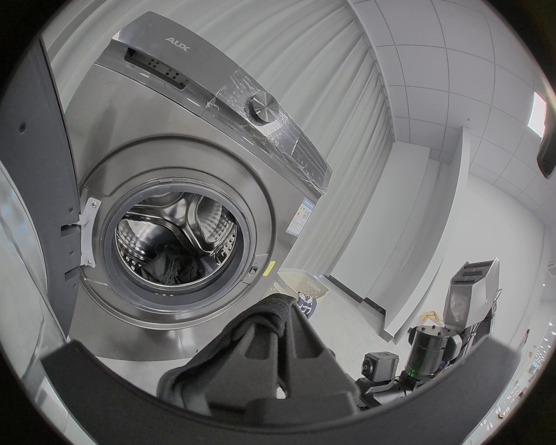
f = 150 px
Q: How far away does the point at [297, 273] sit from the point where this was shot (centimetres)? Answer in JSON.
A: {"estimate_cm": 98.4}
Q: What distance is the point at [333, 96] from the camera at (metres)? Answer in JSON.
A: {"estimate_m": 0.954}
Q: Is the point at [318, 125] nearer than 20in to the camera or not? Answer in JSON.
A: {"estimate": false}
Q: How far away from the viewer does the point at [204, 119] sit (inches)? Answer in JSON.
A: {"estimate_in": 7.5}
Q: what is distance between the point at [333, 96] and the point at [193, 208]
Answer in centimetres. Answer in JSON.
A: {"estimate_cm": 131.2}
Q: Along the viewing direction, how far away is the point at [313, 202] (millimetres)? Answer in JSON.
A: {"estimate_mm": 437}
